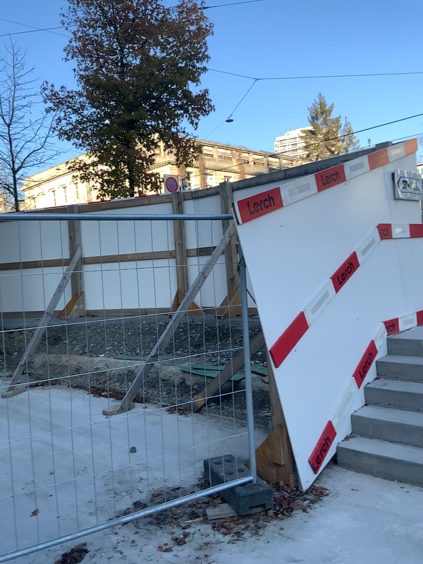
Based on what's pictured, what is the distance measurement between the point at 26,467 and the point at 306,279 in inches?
112

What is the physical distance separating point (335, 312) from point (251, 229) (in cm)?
133

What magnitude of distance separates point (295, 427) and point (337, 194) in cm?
199

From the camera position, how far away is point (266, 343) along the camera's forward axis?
3.19 m

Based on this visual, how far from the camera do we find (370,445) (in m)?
3.60

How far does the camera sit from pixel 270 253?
331cm

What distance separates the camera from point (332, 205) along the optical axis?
403cm

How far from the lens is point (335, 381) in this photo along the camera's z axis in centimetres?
396

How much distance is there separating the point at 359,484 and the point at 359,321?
1481mm

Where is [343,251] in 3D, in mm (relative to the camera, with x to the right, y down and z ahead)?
(1182, -219, 4164)

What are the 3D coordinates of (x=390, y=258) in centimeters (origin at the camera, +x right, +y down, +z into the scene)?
(182, -18, 475)

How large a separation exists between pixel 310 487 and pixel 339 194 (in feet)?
7.84

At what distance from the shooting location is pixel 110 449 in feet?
14.4

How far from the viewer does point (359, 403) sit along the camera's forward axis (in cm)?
406

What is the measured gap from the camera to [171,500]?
117 inches

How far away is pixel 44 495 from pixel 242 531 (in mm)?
1585

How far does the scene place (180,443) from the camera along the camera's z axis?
4.43m

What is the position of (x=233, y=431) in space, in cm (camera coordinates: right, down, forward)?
(23, 155, 466)
